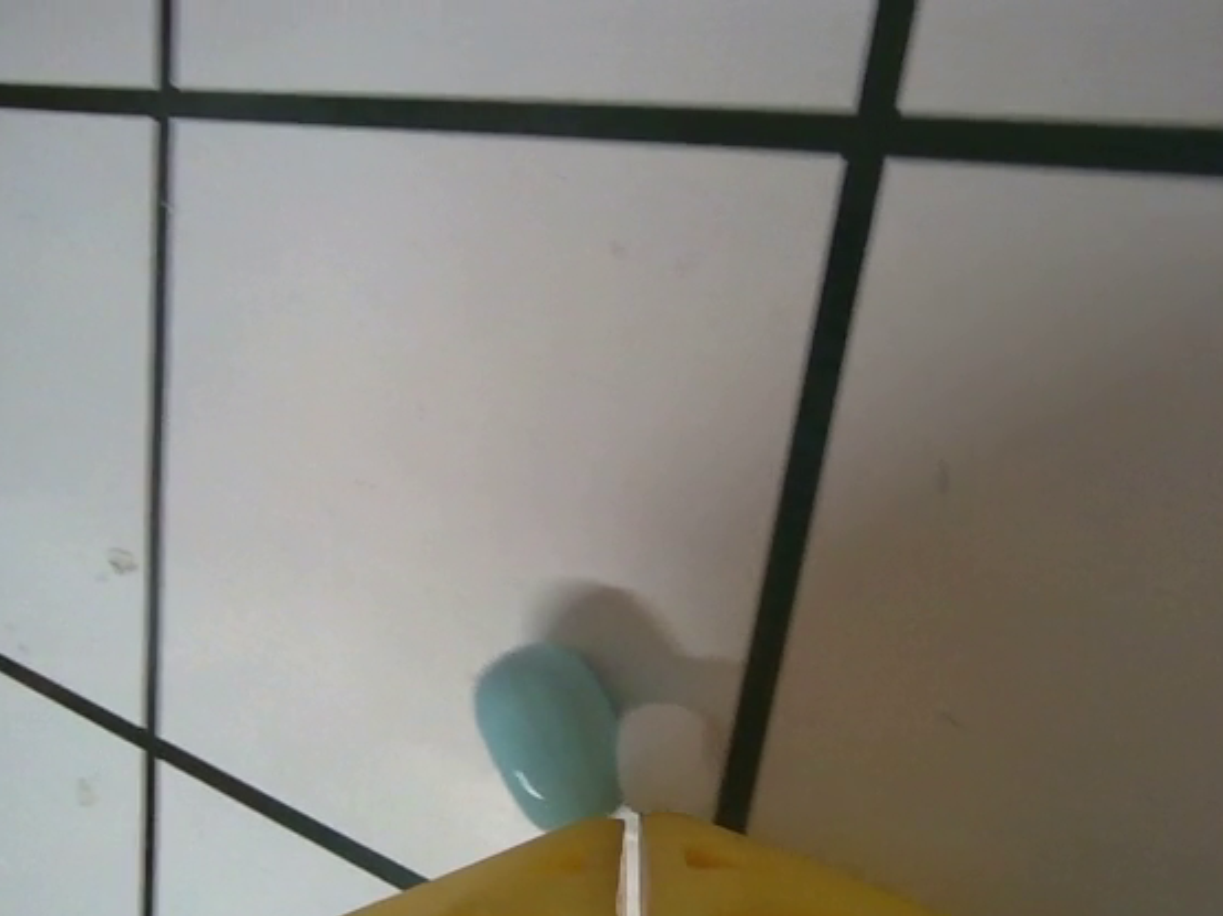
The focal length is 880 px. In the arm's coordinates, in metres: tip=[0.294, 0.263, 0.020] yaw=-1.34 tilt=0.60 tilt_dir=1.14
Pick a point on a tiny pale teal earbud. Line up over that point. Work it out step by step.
Tiny pale teal earbud: at (544, 711)
Where the gripper would land: (670, 827)
Error right in the picture ≈ -0.012 m
Error up in the picture ≈ 0.015 m
Picture right, in the arm's axes = (cos(yaw), sin(yaw)) = (cos(-1.34), sin(-1.34)) = (0.229, -0.973)
Picture up, in the arm's axes = (-sin(yaw), cos(yaw)) = (0.973, 0.229)
Move = error right × picture right + error up × picture up = -0.012 × (0.229, -0.973) + 0.015 × (0.973, 0.229) = (0.012, 0.015) m
New position = tip + move = (0.294, 0.263) + (0.012, 0.015) = (0.306, 0.278) m
Distance to move = √(0.012² + 0.015²) = 0.019 m
Lined up to begin with (within 0.02 m)? 0.019 < 0.02, so yes
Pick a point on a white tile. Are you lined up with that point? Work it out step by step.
White tile: at (29, 204)
Where the gripper would land: (670, 827)
Error right in the picture ≈ -0.110 m
Error up in the picture ≈ 0.086 m
Picture right, in the arm's axes = (cos(yaw), sin(yaw)) = (cos(-1.34), sin(-1.34)) = (0.229, -0.973)
Picture up, in the arm's axes = (-sin(yaw), cos(yaw)) = (0.973, 0.229)
Move = error right × picture right + error up × picture up = -0.110 × (0.229, -0.973) + 0.086 × (0.973, 0.229) = (0.058, 0.127) m
New position = tip + move = (0.294, 0.263) + (0.058, 0.127) = (0.352, 0.390) m
Distance to move = √(0.058² + 0.127²) = 0.140 m
Lined up (within 0.02 m)? 0.140 ≥ 0.02, so no
